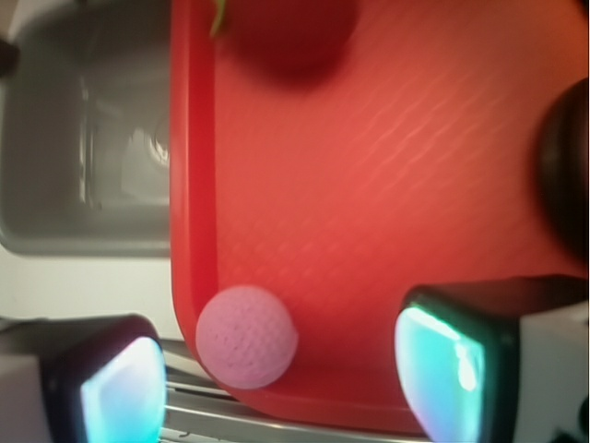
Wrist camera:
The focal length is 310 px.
Operator: Estimate the distance between the camera and the spot at (206,329).
A) 0.034 m
B) 0.227 m
C) 0.120 m
D) 0.064 m
Robot: C
Operator: What's the distance from my viewpoint to the spot at (339,235)?
A) 0.058 m
B) 0.090 m
C) 0.217 m
D) 0.140 m
Robot: D
Operator: I need to know which of the spot at (34,40) and the spot at (252,290) is farther from the camera.
A) the spot at (34,40)
B) the spot at (252,290)
Robot: A
Operator: If you measured straight from the spot at (206,329) to the spot at (34,40) with a ruler, what would you get?
A) 0.145 m
B) 0.084 m
C) 0.251 m
D) 0.435 m
Robot: C
Operator: Give me the range from the camera to the spot at (490,246).
A) 0.059 m
B) 0.028 m
C) 0.013 m
D) 0.124 m
Robot: D
Operator: Find which of the spot at (320,65) and the spot at (153,255) lies farther from the camera.
A) the spot at (153,255)
B) the spot at (320,65)
Robot: A
